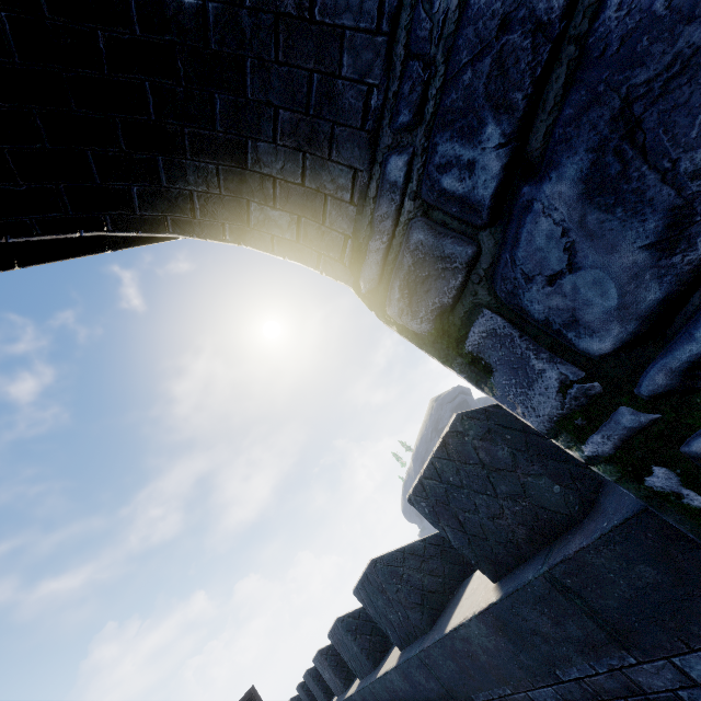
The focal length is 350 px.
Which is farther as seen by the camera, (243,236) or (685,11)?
(243,236)

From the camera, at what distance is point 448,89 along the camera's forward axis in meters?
1.32

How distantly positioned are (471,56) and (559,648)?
3.37m

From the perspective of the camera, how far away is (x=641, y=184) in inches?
41.5

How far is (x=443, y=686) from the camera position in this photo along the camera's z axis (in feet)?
12.4

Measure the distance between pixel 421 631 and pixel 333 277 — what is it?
4.49 metres

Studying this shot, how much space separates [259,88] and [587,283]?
5.76 ft

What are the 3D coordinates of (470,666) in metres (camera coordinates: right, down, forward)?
(1.10, 2.91, 3.22)

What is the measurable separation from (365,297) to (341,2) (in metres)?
1.29

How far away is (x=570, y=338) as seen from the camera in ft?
4.46

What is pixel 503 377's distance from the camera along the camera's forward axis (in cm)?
162

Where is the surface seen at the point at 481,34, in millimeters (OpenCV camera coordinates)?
(443, -1070, 1187)

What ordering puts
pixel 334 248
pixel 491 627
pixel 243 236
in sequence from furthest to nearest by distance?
pixel 491 627, pixel 243 236, pixel 334 248

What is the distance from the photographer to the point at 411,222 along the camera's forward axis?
165cm

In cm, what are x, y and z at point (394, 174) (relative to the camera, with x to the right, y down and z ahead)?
(20, -81, 161)

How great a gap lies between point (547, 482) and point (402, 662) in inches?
144

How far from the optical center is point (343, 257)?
6.69ft

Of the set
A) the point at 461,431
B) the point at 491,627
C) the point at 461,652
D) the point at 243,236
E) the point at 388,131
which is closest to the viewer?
the point at 388,131

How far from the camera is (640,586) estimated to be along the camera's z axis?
178cm

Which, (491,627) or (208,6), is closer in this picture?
(208,6)

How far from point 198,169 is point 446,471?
2.75 m

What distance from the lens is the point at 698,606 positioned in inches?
63.7
